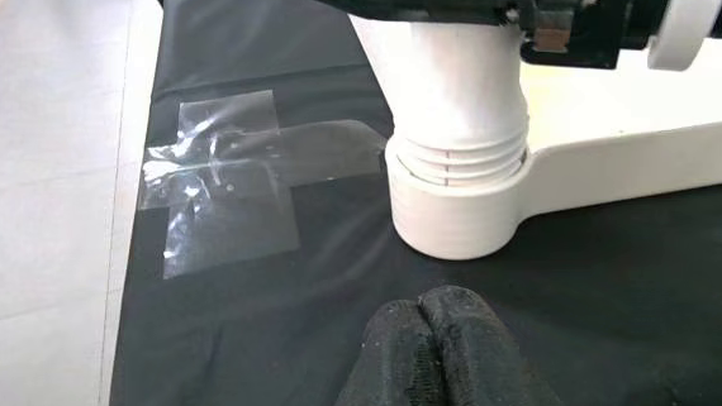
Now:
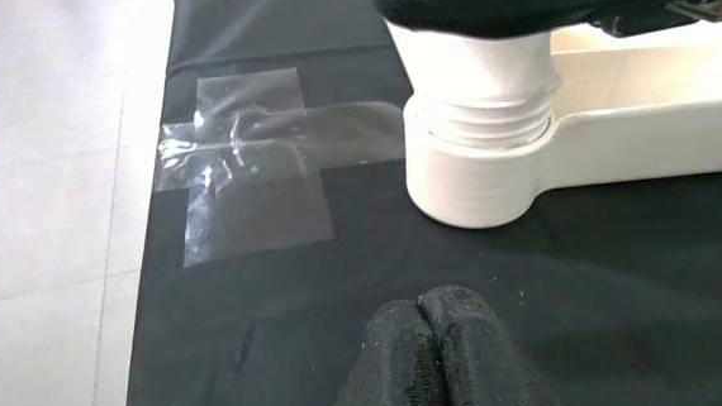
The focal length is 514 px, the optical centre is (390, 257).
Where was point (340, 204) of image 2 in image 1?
[307, 217]
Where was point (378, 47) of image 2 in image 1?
[352, 67]
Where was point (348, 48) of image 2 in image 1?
[322, 70]
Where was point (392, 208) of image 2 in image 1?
[354, 219]
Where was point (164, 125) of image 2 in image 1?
[148, 148]
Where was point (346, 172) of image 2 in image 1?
[314, 187]
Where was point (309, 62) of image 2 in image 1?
[285, 84]
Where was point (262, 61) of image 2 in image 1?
[241, 84]
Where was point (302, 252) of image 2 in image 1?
[270, 262]
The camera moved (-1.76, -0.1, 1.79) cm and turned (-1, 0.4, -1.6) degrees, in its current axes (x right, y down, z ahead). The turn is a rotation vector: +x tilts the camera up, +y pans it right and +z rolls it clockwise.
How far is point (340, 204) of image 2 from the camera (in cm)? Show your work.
Same point in image 1: (307, 217)
Lens distortion: small
Corrected for the turn = (307, 217) rotated by (1, -0.4, 1.6) degrees = (304, 206)
Disparity in x = 304 - 340 = -36 px
Pixels from centre = 304 - 390 = -86 px
Depth = (focal length · move right - pixels from centre · move ahead) / disparity = (514 · (-1.76) - (-86) · 1.79) / (-36) = (-904.64 - (-153.94)) / (-36) = -750.7 / (-36) = 20.9 cm
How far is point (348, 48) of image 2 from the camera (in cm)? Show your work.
Same point in image 1: (322, 70)
Lens distortion: small
Corrected for the turn = (322, 70) rotated by (1, -0.4, 1.6) degrees = (323, 58)
Disparity in x = 323 - 348 = -25 px
Pixels from centre = 323 - 390 = -67 px
Depth = (focal length · move right - pixels from centre · move ahead) / disparity = (514 · (-1.76) - (-67) · 1.79) / (-25) = (-904.64 - (-119.93)) / (-25) = -784.71 / (-25) = 31.4 cm
